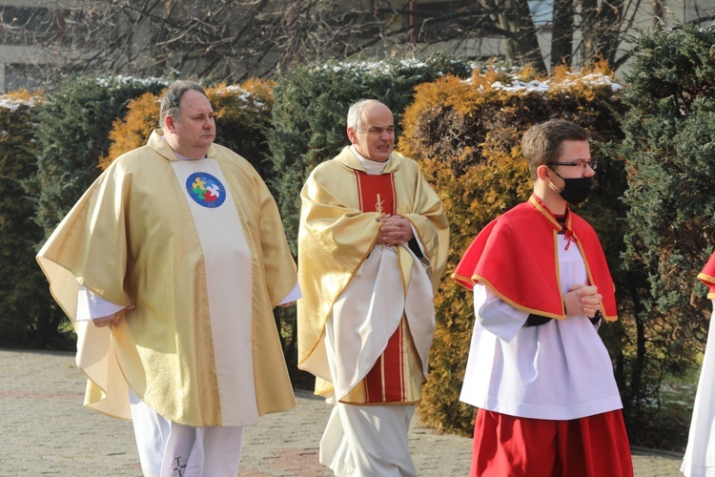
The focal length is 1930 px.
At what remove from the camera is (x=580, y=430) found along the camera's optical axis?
26.0ft

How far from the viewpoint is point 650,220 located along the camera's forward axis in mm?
11147

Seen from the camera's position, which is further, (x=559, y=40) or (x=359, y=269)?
(x=559, y=40)

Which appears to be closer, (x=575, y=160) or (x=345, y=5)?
(x=575, y=160)

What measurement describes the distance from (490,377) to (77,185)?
1273 centimetres

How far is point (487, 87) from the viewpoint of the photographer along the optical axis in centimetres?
1281

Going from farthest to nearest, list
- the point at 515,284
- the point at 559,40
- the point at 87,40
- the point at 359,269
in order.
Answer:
the point at 87,40, the point at 559,40, the point at 359,269, the point at 515,284

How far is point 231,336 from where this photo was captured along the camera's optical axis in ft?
30.7

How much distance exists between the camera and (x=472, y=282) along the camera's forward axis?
8392mm

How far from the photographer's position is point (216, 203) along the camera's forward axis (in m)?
9.49

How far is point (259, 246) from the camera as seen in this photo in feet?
31.9

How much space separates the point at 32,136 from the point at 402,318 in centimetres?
1138

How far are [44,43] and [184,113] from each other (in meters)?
22.4

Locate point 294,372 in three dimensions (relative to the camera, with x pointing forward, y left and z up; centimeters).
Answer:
(1813, 60, -126)

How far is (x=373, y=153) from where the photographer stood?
36.6 ft

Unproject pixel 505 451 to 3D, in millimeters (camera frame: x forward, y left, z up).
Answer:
(7919, -610, -877)

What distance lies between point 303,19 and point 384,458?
1492 cm

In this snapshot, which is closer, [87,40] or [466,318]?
[466,318]

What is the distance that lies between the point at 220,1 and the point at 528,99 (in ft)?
46.9

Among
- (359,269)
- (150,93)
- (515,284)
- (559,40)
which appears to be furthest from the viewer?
(559,40)

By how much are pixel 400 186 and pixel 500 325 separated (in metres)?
3.34

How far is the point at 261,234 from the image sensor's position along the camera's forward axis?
32.4 ft

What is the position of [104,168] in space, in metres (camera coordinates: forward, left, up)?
(19.40, 2.55, 0.71)
